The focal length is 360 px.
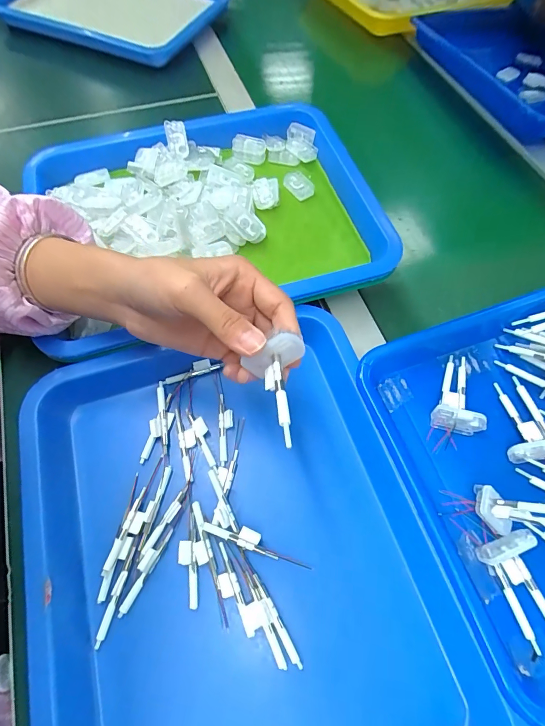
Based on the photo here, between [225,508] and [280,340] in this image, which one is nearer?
[280,340]

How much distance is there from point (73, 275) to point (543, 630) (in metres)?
0.383

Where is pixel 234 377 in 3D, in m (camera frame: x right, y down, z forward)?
(-0.024, 0.009, 0.231)

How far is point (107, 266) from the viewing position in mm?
233

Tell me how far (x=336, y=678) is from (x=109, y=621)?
6.03 inches

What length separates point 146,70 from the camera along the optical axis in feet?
1.838

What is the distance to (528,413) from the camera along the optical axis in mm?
282

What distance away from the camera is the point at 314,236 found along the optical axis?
37.5 cm

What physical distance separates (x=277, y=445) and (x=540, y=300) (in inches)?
9.70

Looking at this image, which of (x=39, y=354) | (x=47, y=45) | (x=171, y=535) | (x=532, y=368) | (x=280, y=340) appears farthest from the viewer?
(x=47, y=45)

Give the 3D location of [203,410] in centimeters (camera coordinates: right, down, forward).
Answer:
(-5.8, 4.0, 30.7)

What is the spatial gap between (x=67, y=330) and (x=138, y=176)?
185 millimetres

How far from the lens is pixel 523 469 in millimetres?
270

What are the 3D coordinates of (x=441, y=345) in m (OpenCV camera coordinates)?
(0.144, -0.015, 0.310)

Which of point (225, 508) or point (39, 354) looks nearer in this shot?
point (225, 508)

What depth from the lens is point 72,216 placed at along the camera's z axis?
295 mm

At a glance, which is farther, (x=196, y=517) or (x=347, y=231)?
(x=347, y=231)

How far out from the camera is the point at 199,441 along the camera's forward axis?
0.293m

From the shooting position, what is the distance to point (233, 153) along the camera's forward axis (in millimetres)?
424

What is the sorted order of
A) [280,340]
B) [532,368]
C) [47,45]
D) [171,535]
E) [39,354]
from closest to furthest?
[280,340]
[171,535]
[532,368]
[39,354]
[47,45]

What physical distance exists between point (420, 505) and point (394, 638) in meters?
0.089

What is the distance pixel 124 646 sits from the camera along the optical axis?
0.238m

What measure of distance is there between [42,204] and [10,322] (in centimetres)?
9.1
